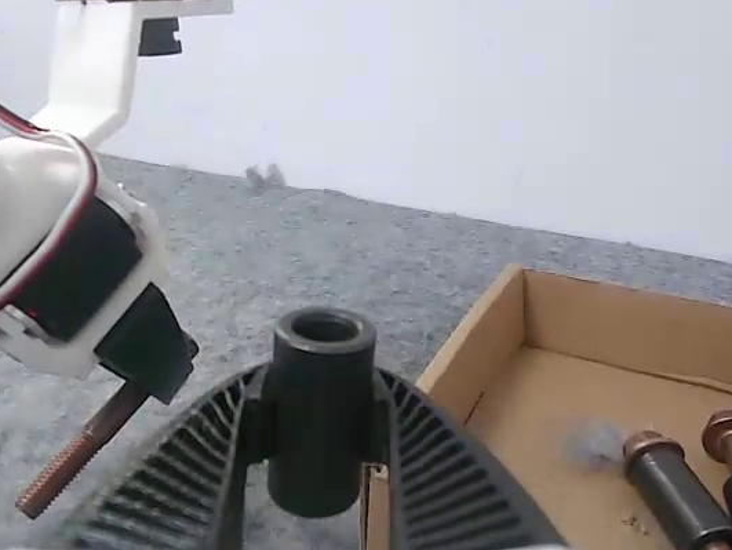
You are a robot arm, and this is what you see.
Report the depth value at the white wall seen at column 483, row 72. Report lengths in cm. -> Depth: 41.0 centimetres.
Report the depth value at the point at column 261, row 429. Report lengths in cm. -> Depth: 11.1 centimetres.
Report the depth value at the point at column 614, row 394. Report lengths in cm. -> Depth: 25.7 centimetres.
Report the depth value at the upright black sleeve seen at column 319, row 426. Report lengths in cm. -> Depth: 10.9 centimetres.
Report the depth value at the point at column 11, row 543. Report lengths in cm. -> Depth: 19.8 centimetres.
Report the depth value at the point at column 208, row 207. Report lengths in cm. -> Depth: 46.2 centimetres.
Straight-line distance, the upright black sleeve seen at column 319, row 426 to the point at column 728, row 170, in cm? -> The distance is about 35.0 centimetres.
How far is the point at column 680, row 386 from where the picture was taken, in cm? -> About 26.0 centimetres.
